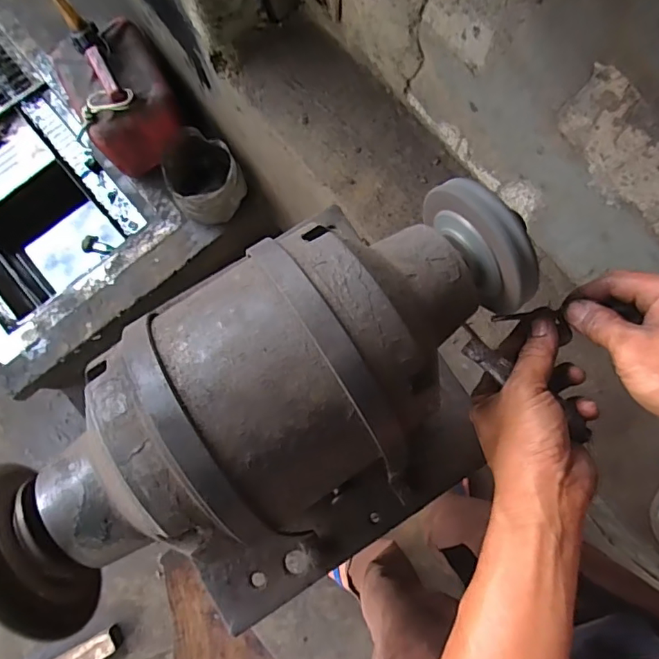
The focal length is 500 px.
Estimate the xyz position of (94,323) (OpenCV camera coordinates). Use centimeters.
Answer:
(-54.7, -1.4, 115.3)

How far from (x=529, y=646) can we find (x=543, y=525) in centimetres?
6.5

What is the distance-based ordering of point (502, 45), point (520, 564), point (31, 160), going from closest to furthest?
point (520, 564) < point (502, 45) < point (31, 160)

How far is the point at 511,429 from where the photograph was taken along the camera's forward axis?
12.67 inches

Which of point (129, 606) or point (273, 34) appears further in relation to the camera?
point (129, 606)

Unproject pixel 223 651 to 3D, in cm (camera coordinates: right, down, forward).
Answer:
(-28.6, 87.3, 134.1)

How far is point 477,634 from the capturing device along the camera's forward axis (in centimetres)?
28.3

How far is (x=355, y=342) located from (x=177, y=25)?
858 mm

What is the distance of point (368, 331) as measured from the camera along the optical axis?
0.270 meters

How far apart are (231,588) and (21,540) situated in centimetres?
21.4

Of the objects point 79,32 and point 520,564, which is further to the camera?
point 79,32

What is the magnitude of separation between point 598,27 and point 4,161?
64.96 inches

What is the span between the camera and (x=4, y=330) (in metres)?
1.176

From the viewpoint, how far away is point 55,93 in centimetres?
132.6

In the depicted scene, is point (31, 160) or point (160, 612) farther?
point (160, 612)

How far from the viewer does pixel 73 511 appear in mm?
288

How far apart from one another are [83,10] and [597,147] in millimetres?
1380

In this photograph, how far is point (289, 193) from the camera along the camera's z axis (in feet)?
3.267

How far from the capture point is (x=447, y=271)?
1.039 feet

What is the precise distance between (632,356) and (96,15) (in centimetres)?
157.7

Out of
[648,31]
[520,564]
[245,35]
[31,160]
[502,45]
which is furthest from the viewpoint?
[31,160]

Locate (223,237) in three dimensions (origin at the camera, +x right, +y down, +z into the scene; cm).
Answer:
(-25.9, -22.5, 121.7)

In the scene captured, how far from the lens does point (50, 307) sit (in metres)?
1.174
